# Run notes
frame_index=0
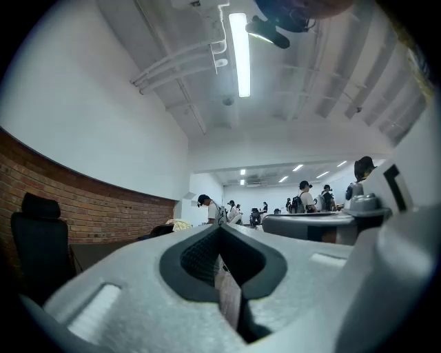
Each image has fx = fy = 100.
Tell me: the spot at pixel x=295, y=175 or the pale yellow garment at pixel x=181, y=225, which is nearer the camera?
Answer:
The pale yellow garment at pixel x=181, y=225
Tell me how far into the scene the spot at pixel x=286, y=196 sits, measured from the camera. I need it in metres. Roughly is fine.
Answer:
About 4.9 m
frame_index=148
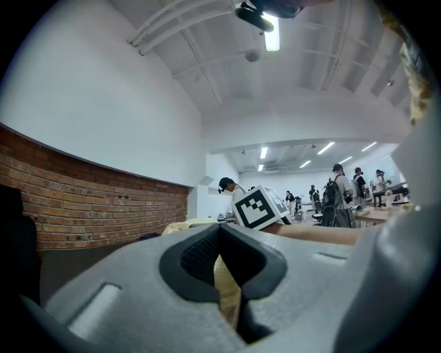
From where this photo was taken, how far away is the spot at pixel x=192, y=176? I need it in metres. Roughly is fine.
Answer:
About 1.7 m
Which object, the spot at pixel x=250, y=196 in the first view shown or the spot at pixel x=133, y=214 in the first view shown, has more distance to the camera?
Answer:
The spot at pixel x=250, y=196 in the first view shown
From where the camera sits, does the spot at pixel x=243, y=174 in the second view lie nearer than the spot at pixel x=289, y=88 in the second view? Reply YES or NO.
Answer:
NO
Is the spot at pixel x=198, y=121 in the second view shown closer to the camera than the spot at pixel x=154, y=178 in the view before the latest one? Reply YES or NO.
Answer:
NO
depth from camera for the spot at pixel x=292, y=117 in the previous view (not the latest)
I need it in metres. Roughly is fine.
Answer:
About 2.2 m
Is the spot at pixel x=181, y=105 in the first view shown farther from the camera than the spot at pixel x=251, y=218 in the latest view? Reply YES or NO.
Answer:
YES
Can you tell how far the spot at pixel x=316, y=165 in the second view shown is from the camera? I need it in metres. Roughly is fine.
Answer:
About 4.4 m
